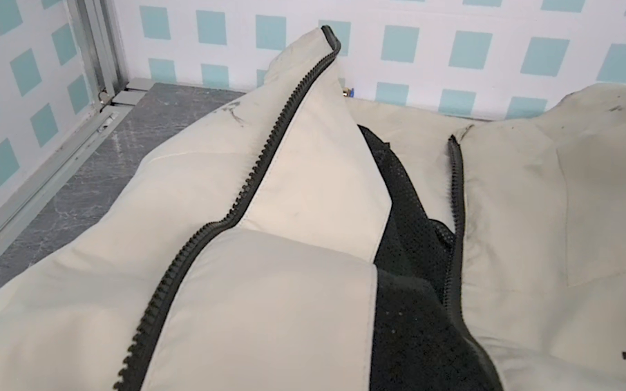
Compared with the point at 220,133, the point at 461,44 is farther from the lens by 16.7 centimeters.
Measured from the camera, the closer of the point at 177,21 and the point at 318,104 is the point at 318,104.
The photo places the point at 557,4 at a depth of 39.7 centimeters.
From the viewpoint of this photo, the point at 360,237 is 22.6 centimeters away.
